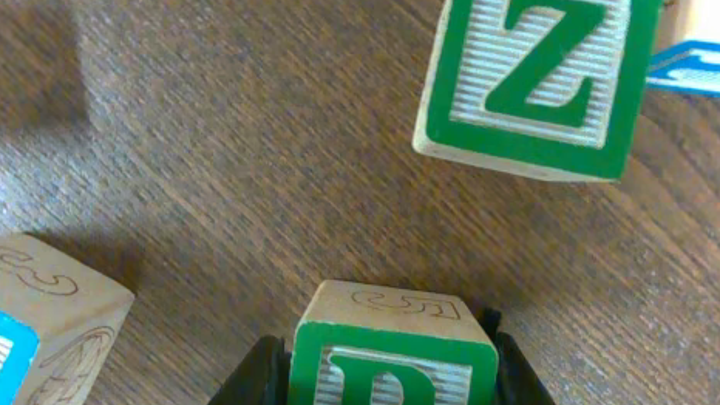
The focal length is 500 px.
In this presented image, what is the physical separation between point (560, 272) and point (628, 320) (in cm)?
1.7

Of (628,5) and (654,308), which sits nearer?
(628,5)

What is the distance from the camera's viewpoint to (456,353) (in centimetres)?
7.6

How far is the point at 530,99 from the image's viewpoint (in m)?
0.074

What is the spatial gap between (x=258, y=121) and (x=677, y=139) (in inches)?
3.48

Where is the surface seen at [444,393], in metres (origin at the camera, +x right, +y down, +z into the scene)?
(0.013, 0.028, 0.076)

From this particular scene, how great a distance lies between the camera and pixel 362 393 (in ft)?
0.251

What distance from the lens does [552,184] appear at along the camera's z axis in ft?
0.346

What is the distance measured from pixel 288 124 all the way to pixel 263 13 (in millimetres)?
25

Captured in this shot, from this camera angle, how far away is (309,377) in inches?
3.02

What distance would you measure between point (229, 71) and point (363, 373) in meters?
0.069

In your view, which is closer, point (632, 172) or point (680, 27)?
point (680, 27)

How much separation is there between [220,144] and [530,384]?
0.076 meters

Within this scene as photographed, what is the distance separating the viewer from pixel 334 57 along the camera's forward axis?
0.349ft

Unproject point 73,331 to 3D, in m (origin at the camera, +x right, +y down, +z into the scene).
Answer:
(-0.050, 0.022, 0.087)

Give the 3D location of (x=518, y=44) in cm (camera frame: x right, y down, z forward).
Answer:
(2.4, -2.4, 7.4)

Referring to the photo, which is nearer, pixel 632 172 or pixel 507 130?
pixel 507 130

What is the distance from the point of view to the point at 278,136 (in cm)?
10.7

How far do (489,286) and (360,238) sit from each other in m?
0.029

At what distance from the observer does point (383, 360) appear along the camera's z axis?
0.076 metres

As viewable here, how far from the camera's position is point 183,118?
0.108 m
